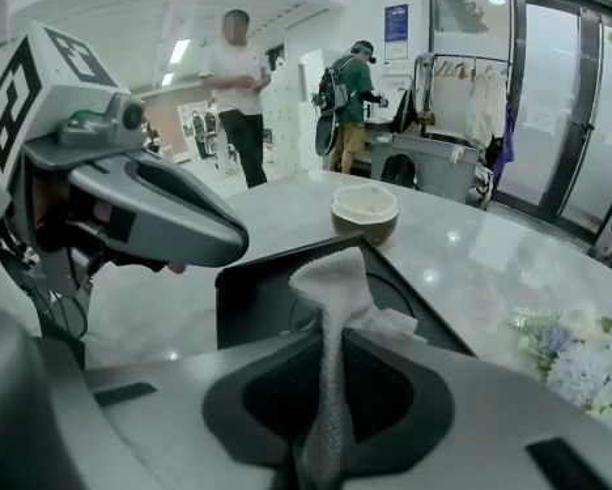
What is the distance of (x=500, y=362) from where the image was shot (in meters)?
0.122

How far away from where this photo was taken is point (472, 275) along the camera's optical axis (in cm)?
21.0

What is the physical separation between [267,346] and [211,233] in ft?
0.213

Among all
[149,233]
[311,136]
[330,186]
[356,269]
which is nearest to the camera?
[149,233]

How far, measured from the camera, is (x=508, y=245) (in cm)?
23.8

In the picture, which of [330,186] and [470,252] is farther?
[330,186]

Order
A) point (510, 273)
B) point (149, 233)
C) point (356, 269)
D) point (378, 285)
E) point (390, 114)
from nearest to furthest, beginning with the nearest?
point (149, 233) < point (356, 269) < point (378, 285) < point (510, 273) < point (390, 114)

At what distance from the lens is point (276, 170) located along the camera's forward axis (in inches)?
133.86

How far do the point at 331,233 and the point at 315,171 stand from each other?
0.332 meters

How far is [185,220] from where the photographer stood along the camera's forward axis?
96 millimetres

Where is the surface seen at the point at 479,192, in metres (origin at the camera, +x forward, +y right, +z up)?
(1.466, 1.694, 0.502)

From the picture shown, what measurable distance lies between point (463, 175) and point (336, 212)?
1876 mm

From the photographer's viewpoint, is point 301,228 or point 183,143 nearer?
point 301,228

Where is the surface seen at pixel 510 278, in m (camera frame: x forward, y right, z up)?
(0.189, 0.281, -0.054)

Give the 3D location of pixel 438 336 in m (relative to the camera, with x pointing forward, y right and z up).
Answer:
(0.103, 0.082, -0.060)

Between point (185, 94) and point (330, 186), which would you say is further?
point (185, 94)

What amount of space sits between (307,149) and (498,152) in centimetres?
240.2

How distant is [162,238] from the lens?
3.65 inches

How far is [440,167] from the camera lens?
60.19 inches

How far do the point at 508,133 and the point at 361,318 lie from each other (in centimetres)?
231.3

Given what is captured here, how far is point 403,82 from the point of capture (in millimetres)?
1609

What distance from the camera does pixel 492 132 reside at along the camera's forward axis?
114.7 centimetres

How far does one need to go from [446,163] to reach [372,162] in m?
0.844
